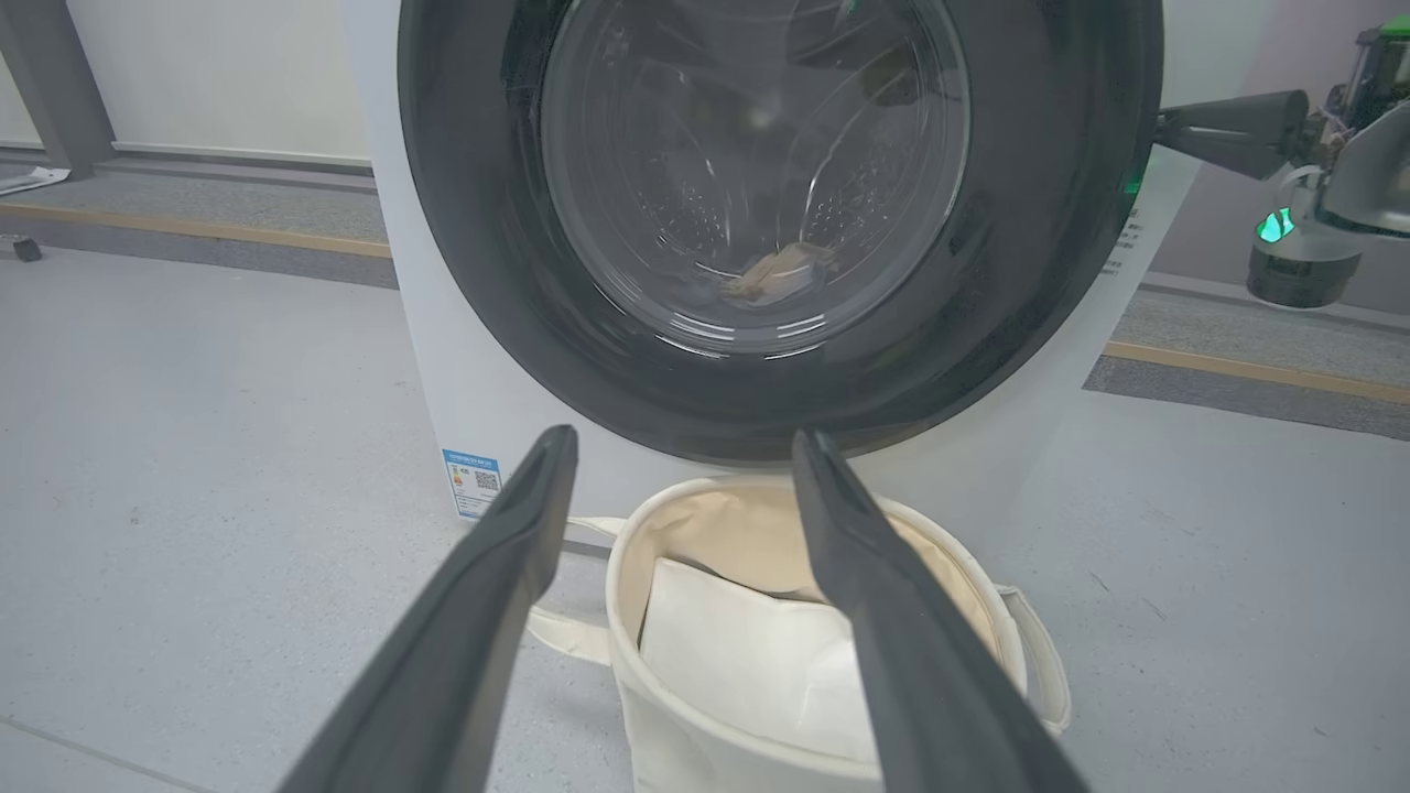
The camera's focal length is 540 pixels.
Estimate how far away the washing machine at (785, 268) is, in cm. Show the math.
True size ≈ 57.7 cm
Endpoints: (396, 268), (1146, 268)
Size in pixels = 1146 − 396 = 750 px
Depth = focal length × true size / size in pixels = 540 × 57.7 / 750 = 41.5 cm
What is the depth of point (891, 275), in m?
0.39
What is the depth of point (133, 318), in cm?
110.2
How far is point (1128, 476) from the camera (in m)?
0.84
